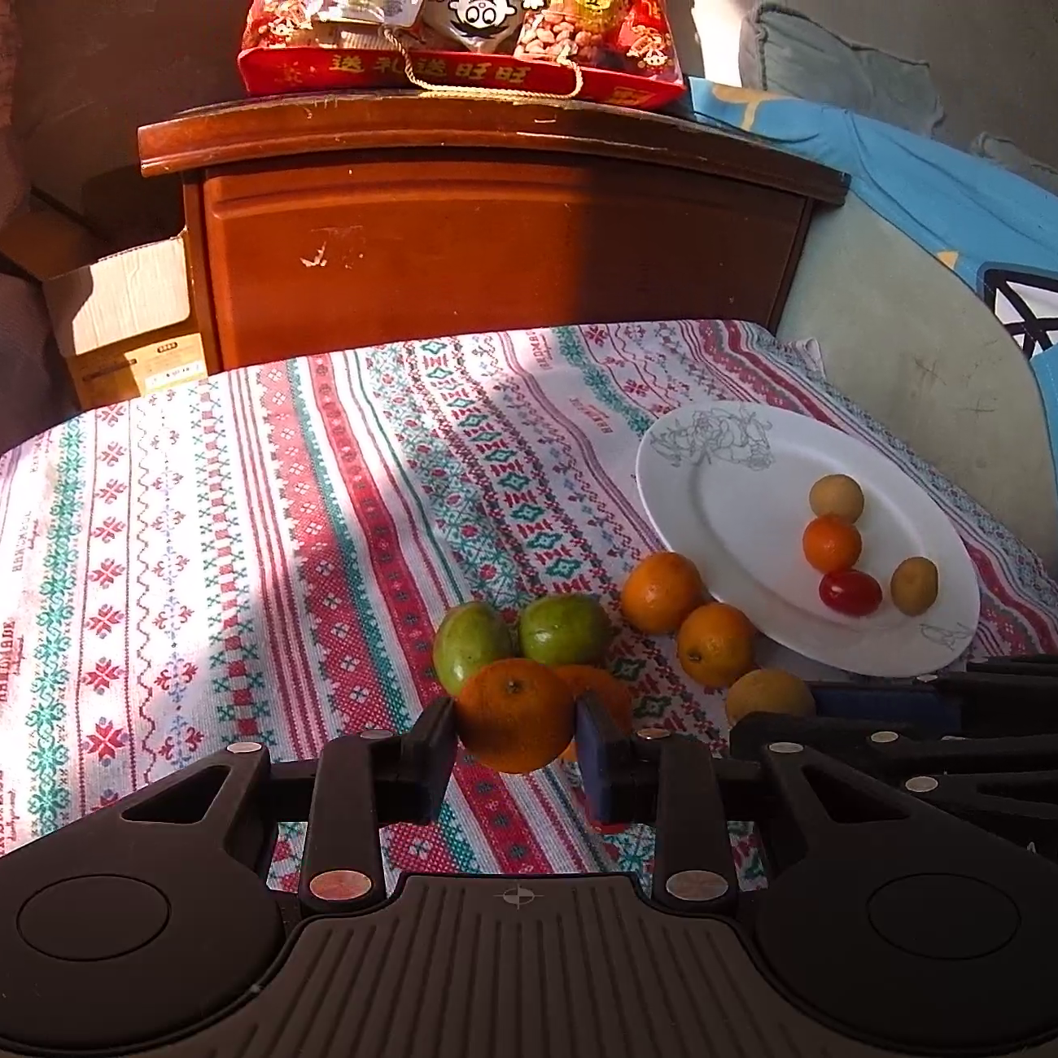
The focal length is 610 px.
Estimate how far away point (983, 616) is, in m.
0.266
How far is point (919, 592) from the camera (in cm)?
24.5
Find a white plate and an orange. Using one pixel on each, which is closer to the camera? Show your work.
White plate: at (724, 472), depth: about 31.9 cm
Orange: at (512, 710), depth: about 14.0 cm
Compare the depths: 14.0 < 31.9
Answer: orange
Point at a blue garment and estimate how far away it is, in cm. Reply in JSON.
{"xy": [987, 222], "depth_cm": 27.0}
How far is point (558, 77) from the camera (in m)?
0.416
